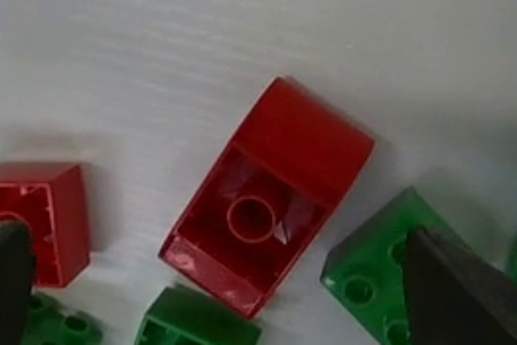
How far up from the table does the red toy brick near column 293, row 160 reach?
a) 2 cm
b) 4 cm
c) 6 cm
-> a
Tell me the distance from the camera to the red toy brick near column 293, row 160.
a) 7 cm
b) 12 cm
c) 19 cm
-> c
